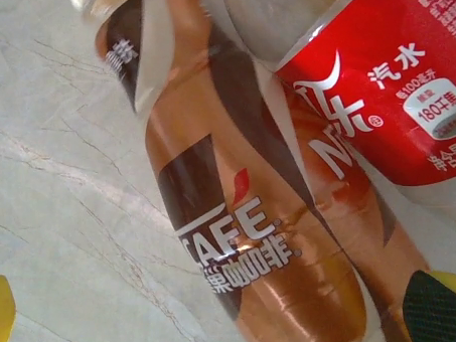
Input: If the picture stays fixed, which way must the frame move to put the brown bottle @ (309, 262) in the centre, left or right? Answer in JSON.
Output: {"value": "right"}
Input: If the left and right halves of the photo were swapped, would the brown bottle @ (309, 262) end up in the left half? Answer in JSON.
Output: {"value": "yes"}
